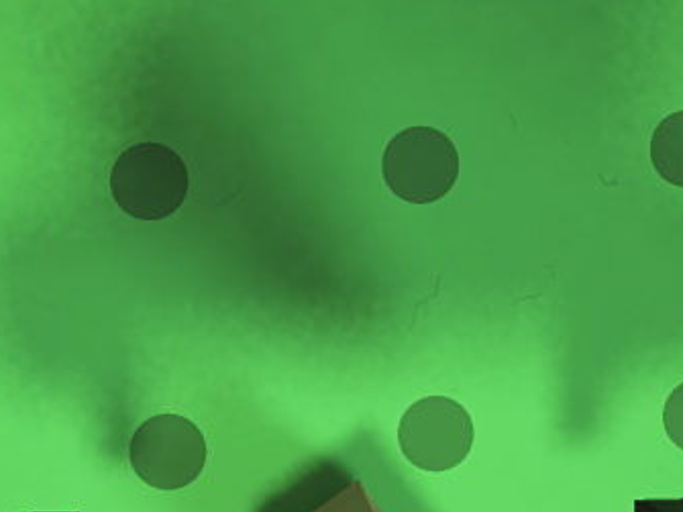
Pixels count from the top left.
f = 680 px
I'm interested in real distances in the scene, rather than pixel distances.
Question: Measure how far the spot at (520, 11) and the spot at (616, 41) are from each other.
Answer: Approximately 2.2 cm.

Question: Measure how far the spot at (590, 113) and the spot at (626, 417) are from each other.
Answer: Approximately 6.8 cm.

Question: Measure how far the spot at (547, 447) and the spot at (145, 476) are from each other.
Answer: Approximately 9.0 cm.

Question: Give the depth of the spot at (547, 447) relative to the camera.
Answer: Roughly 15.4 cm from the viewpoint.

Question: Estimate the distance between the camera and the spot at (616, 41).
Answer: That's 16.0 cm.

